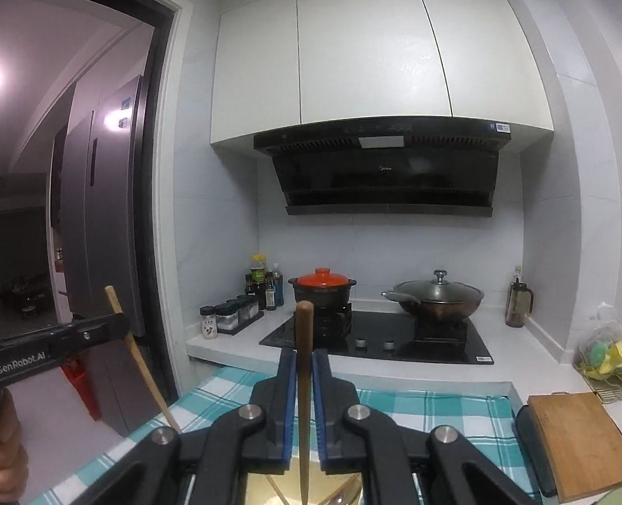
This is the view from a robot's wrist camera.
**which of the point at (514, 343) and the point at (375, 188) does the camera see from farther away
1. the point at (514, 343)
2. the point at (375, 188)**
2. the point at (375, 188)

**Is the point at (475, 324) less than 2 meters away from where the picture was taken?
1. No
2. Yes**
2. Yes

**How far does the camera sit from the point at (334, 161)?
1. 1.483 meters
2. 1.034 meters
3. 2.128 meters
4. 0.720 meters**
2. 1.034 meters

